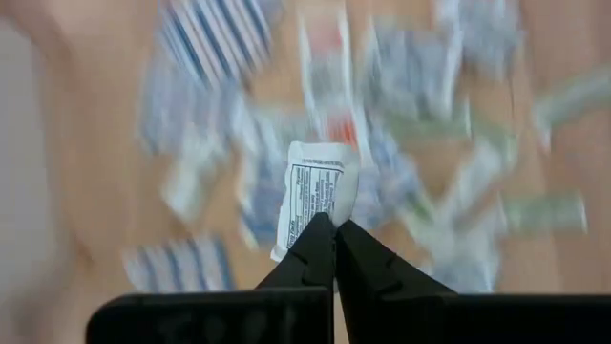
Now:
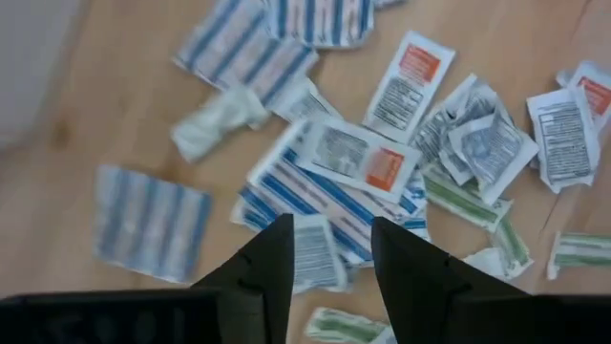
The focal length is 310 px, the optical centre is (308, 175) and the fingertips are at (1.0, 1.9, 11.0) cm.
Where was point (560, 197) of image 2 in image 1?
[509, 66]
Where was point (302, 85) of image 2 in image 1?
[239, 101]
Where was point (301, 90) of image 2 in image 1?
[240, 105]
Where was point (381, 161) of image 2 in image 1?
[335, 124]
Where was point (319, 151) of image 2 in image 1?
[279, 147]
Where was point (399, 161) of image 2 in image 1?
[349, 117]
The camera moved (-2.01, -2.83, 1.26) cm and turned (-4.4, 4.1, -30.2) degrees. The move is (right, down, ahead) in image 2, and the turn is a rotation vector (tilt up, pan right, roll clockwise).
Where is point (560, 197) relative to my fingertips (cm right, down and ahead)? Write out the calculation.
Match in image 1: (509, 66)
Lens distortion: small
Without the rotation = (509, 66) rotated by (4.4, -4.1, 30.2) degrees = (515, 154)
Parallax in x = 515 - 560 = -45 px
Pixels from centre = 515 - 308 = 207 px
Depth = (focal length × move right - pixels from centre × move ahead) / parallax = (310 × (-2.01) - 207 × 1.26) / (-45) = (-623.1 - 260.82) / (-45) = -883.92 / (-45) = 19.6 cm
Right of the camera ≈ 16.2 cm
Down from the camera ≈ 1.4 cm
Offset = (right, down, depth) - fingertips = (16.2, 1.4, 19.6) - (1.0, 1.9, 11.0) = (15.2, -0.5, 8.6) cm
Between the fingers? no
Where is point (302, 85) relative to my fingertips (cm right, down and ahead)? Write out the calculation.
Match in image 1: (239, 101)
Lens distortion: small
Without the rotation = (239, 101) rotated by (4.4, -4.1, 30.2) degrees = (269, 43)
Parallax in y = 43 - 85 = -42 px
Pixels from centre = 43 - 175 = -132 px
Depth = (focal length × move down - pixels from centre × move ahead) / parallax = (310 × (-2.83) - (-132) × 1.26) / (-42) = (-877.3 - (-166.32)) / (-42) = -710.98 / (-42) = 16.9 cm
Right of the camera = (x - centre x) × depth / focal length = (302 - 308) × 16.9 / 310 = -0.3 cm
Down from the camera = (y - centre y) × depth / focal length = (85 - 175) × 16.9 / 310 = -4.9 cm
Offset = (right, down, depth) - fingertips = (-0.3, -4.9, 16.9) - (1.0, 1.9, 11.0) = (-1.3, -6.8, 5.9) cm
Between the fingers? no
